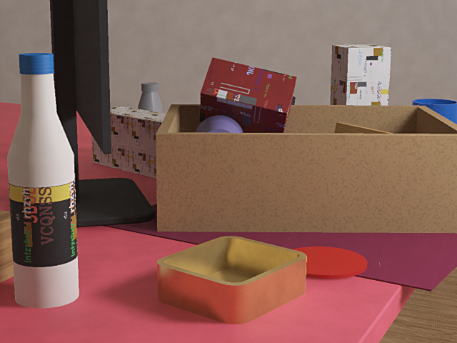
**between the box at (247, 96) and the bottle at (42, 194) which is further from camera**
the box

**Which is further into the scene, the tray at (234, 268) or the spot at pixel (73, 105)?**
the spot at pixel (73, 105)

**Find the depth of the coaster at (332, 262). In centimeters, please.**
approx. 85.5 centimetres

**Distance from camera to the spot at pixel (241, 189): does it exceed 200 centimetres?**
no

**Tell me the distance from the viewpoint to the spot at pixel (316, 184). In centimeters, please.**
approx. 96.3 centimetres

